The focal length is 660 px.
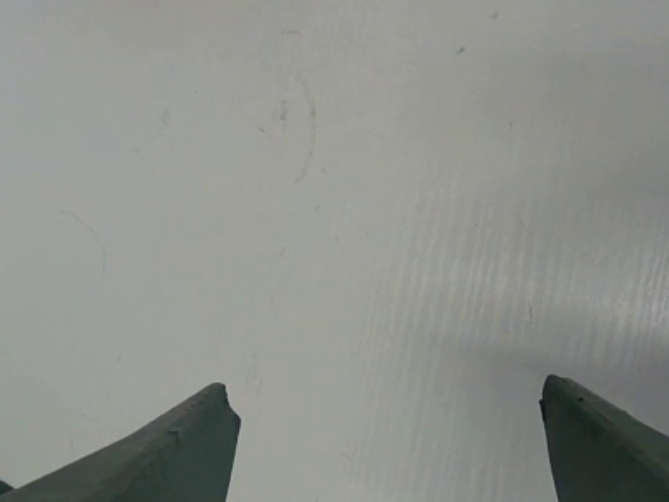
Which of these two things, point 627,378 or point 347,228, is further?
point 347,228

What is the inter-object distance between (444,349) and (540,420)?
0.150ft

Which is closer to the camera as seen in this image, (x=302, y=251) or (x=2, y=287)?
(x=302, y=251)

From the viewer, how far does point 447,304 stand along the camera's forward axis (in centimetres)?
25.1

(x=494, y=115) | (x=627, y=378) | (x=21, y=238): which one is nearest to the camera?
(x=627, y=378)

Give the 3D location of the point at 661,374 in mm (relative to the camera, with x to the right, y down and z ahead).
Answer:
(108, 41, 203)

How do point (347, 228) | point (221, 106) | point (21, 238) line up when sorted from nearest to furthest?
point (347, 228) < point (221, 106) < point (21, 238)

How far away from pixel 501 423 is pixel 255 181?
158 mm

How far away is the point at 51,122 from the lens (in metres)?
0.407

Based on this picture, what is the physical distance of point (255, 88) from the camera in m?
0.316

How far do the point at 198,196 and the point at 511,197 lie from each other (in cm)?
16.1

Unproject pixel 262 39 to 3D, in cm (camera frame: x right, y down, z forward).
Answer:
(-3.3, -9.7, 31.5)

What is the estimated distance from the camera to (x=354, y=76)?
0.932 ft

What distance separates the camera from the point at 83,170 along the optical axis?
1.264 feet

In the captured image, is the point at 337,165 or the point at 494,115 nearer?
the point at 494,115

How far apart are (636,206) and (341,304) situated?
0.406ft

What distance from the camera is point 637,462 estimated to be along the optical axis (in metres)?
0.087

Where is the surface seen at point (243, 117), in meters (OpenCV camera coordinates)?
(-0.042, -0.062, 0.319)

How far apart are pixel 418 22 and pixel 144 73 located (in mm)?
163

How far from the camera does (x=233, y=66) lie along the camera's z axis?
0.325m

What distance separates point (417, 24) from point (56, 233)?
0.247m

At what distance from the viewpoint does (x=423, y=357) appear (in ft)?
0.832

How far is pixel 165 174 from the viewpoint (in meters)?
0.346
